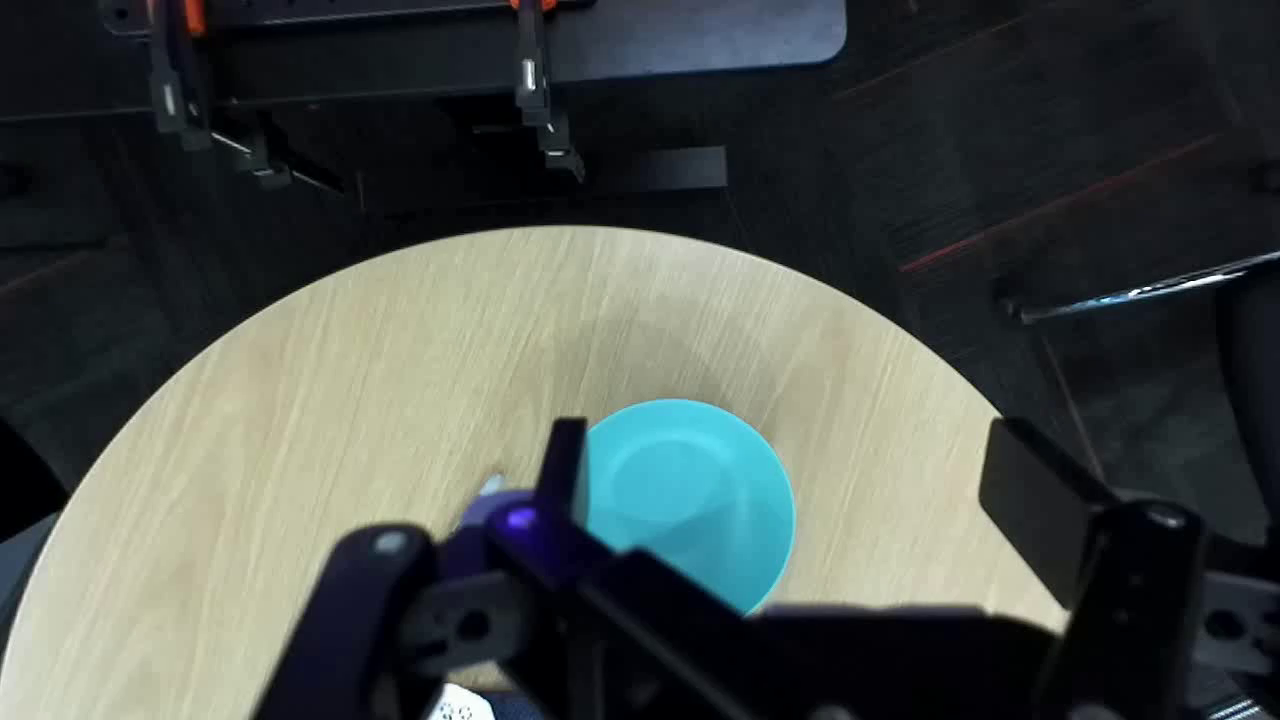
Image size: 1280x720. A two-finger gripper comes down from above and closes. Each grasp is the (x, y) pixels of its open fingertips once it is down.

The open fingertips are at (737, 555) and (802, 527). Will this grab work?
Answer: No

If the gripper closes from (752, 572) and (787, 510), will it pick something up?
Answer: No

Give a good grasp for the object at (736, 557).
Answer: [[727, 466], [791, 443]]

